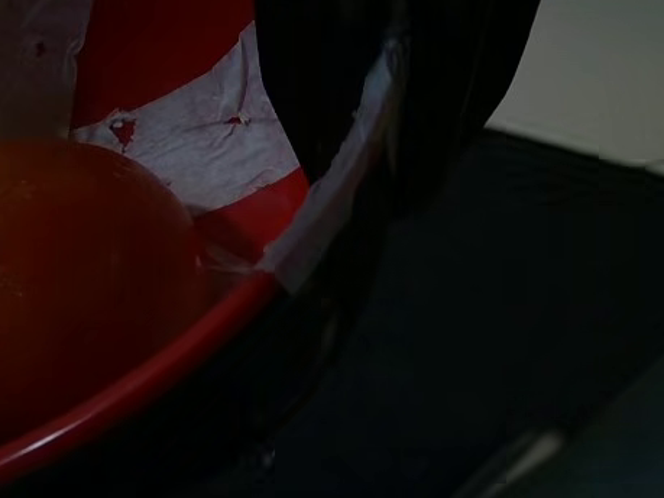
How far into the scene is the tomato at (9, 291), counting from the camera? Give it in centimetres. roughly 8.8 cm
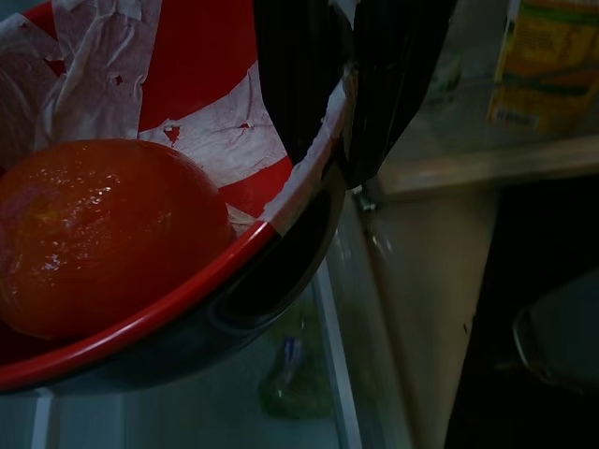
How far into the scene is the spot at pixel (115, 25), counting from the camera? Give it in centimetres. roughly 13.2 cm
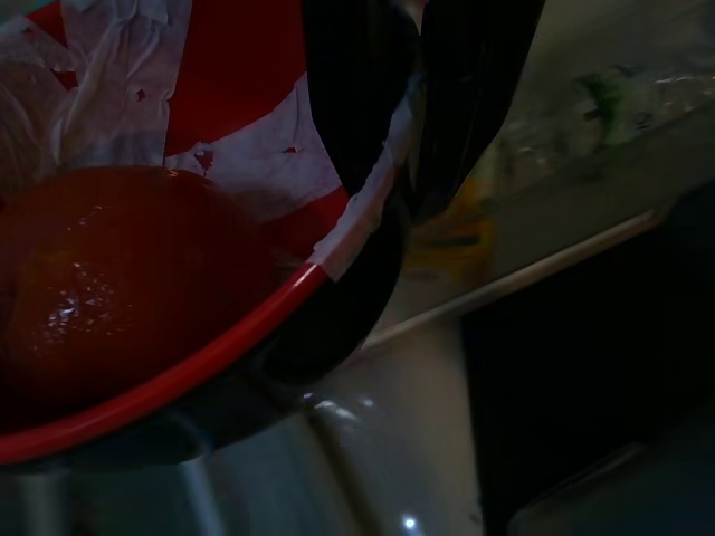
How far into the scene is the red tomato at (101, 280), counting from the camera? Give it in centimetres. roughly 8.0 cm
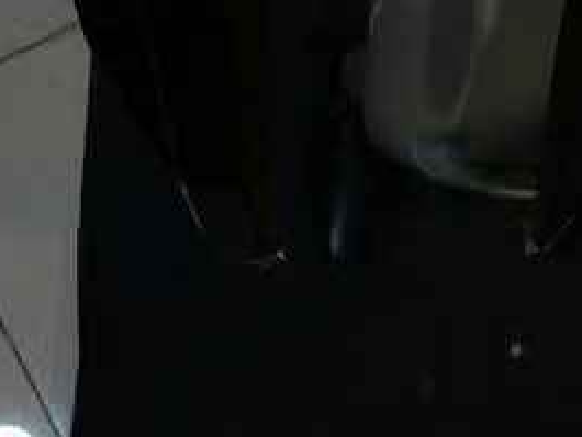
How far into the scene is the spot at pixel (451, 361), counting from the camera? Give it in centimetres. roughly 65.2 cm
